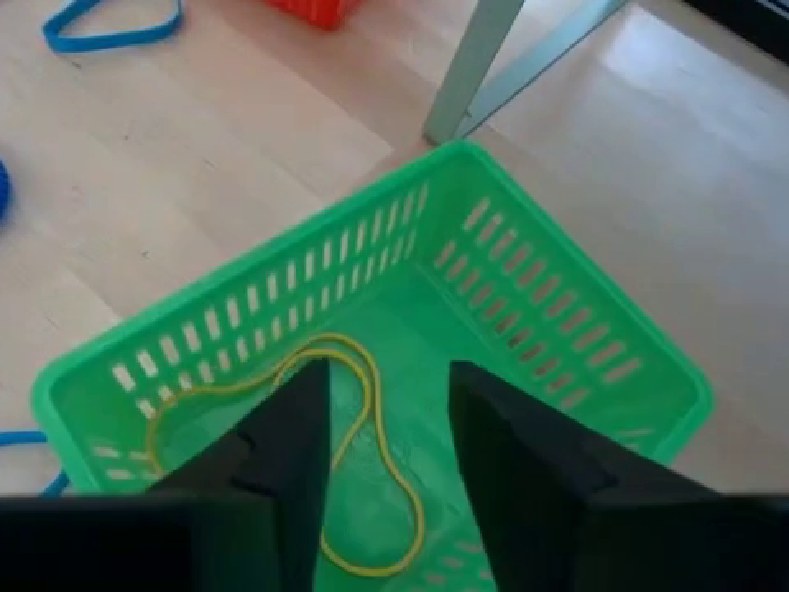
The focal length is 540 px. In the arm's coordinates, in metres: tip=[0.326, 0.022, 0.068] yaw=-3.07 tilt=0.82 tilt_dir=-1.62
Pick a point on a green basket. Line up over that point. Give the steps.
Green basket: at (544, 356)
Going straight down, the gripper lands at: (345, 456)
Gap right in the image ≈ 0.072 m
Gap up in the image ≈ 0.035 m
Image right, in the arm's axes = (cos(yaw), sin(yaw)) = (cos(-3.07), sin(-3.07)) = (-0.997, -0.072)
Image up, in the arm's axes = (-sin(yaw), cos(yaw)) = (0.072, -0.997)
Move = gap right × image right + gap up × image up = 0.072 × (-0.997, -0.072) + 0.035 × (0.072, -0.997) = (-0.069, -0.040) m
Target = tip + move = (0.326, 0.022) + (-0.069, -0.040) = (0.257, -0.018) m
Length of the move = √((-0.069)² + (-0.040)²) = 0.080 m
Lined up before the move (within 0.02 m)? 0.080 ≥ 0.02, so no
